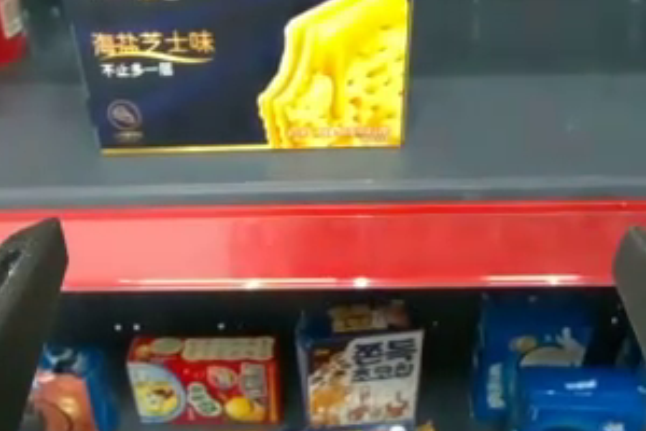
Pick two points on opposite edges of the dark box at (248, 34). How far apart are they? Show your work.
Physical span ≈ 16.7 cm
Edges: (74, 39), (407, 30)
Span in pixels = sqrt((407 - 74)^2 + (39 - 30)^2) = 333 px
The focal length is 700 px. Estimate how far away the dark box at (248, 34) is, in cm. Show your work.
Distance from the camera = focal length * physical span / span in pixels = 700 * 16.7 / 333 = 35.1 cm
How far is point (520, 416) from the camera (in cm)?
61.0
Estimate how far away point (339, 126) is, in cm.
37.0
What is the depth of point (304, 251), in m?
0.351
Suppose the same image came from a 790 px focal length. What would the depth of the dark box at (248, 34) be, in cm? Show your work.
Distance from the camera = focal length * physical span / span in pixels = 790 * 16.7 / 333 = 39.6 cm
